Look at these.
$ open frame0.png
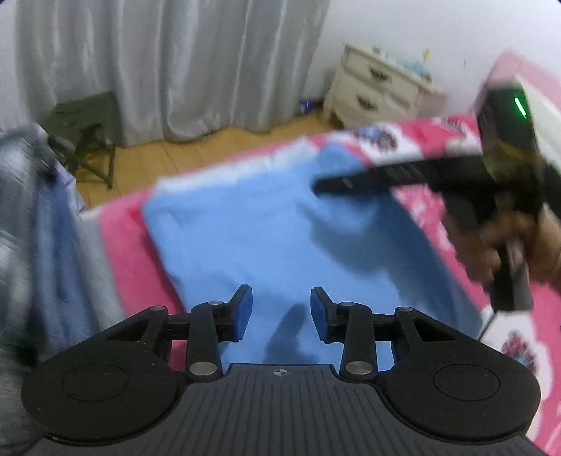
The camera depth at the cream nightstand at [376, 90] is 118.2cm.
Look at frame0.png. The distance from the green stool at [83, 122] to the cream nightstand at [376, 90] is 135.1cm.
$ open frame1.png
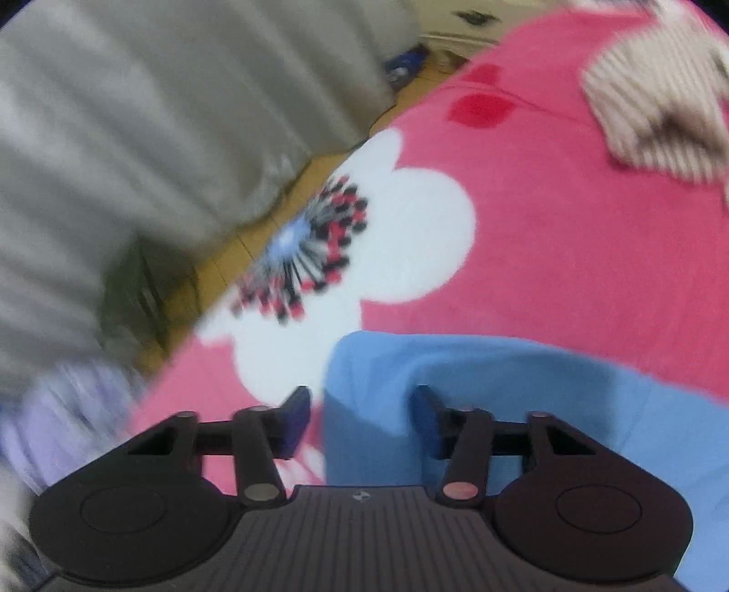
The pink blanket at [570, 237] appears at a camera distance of 17.5cm.
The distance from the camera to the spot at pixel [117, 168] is 72.5cm.
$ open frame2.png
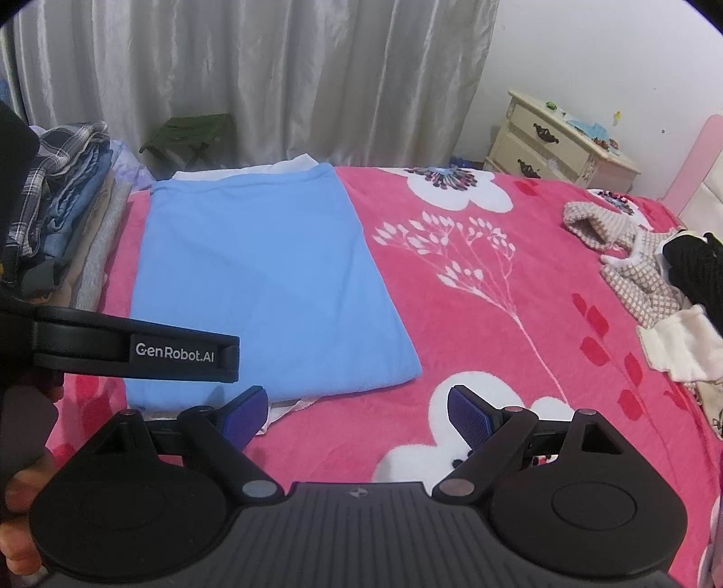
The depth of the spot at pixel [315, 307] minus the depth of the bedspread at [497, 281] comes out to -10.8cm.
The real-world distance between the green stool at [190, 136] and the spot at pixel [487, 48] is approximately 126.0cm.
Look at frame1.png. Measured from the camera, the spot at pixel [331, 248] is 24.4cm away.
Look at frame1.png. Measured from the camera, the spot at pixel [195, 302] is 110.8cm away.
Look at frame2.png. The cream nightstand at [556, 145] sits 103.9cm from the camera.
